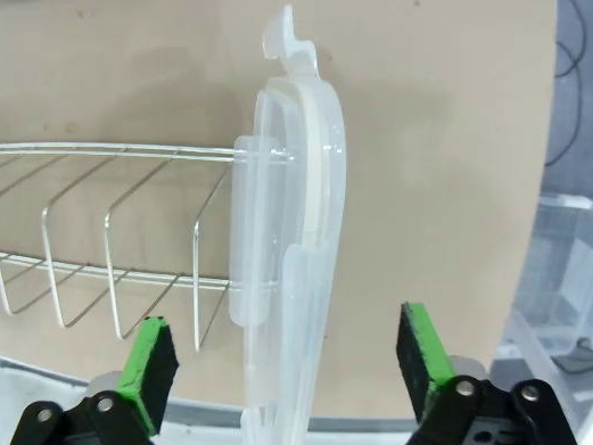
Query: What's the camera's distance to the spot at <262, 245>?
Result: ~26.4 cm
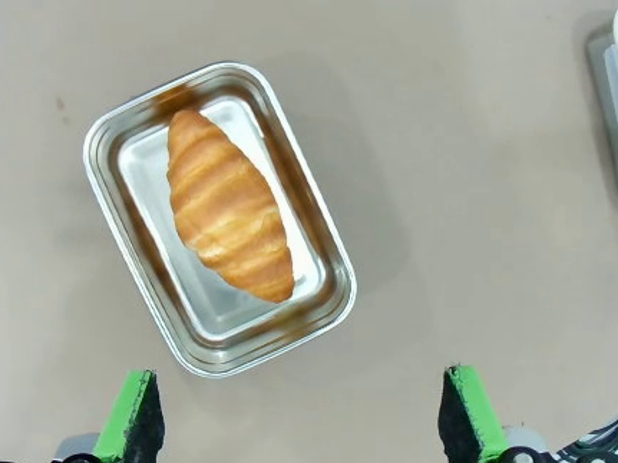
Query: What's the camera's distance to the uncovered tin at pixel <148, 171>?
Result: ~35.9 cm
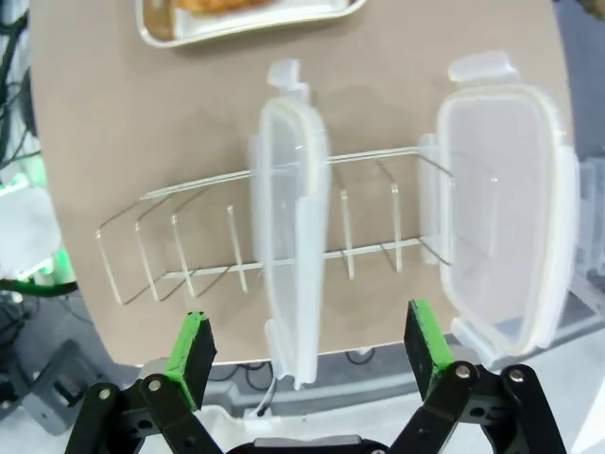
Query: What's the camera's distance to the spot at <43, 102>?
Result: ~29.8 cm
